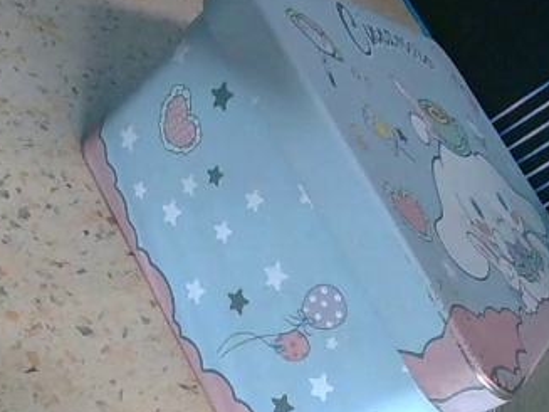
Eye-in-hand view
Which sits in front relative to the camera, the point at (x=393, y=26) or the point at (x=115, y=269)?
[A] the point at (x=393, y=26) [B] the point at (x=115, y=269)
B
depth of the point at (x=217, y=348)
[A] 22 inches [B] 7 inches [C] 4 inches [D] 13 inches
B
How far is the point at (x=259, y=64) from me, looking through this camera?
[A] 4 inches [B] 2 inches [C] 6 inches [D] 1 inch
C
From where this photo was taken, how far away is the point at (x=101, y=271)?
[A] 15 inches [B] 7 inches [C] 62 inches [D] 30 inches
B
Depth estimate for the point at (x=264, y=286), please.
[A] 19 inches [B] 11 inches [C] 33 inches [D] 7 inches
D
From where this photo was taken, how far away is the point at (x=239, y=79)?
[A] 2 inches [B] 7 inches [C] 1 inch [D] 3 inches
B
